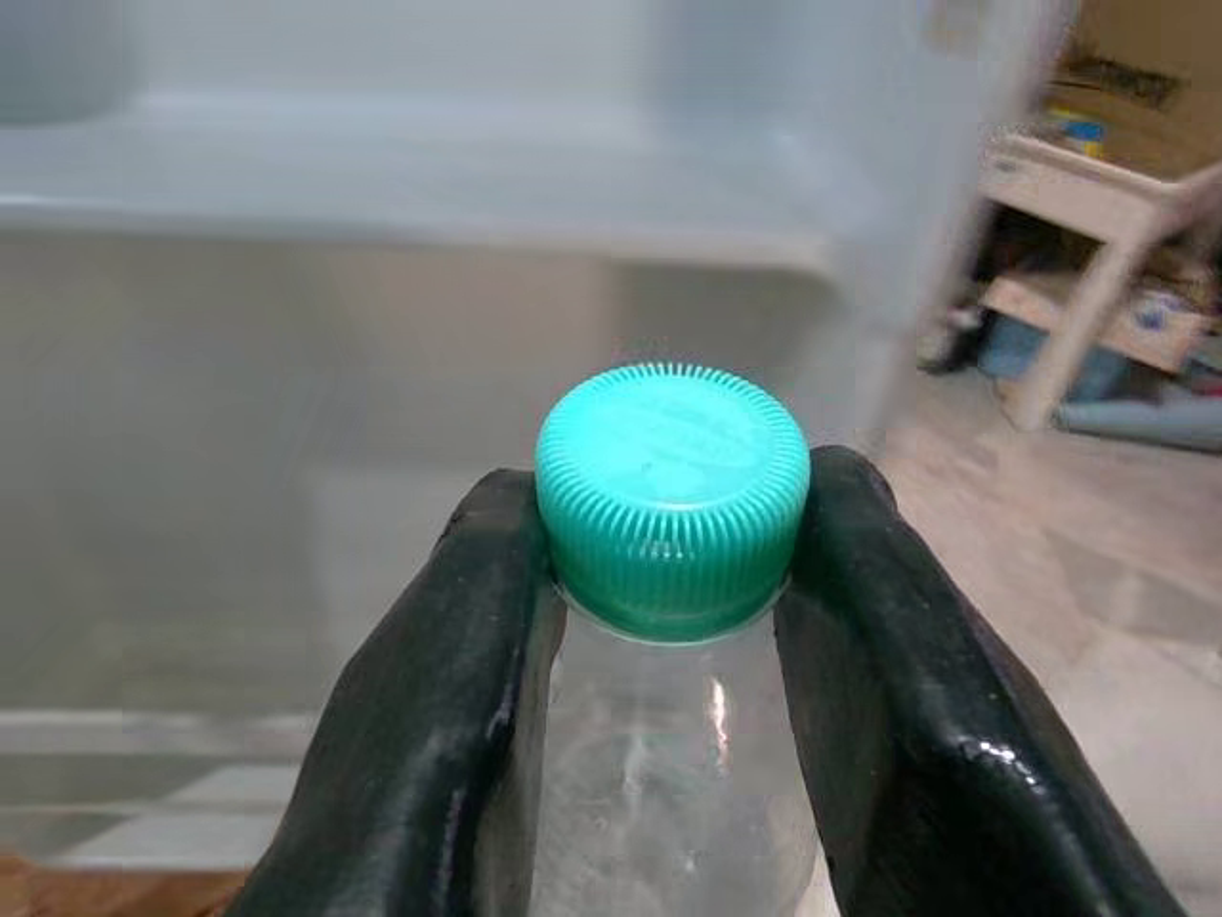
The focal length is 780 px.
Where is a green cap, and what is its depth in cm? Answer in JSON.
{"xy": [673, 469], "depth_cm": 8.2}
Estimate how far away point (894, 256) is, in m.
0.198
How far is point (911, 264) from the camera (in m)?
0.194
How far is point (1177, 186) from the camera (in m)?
1.041
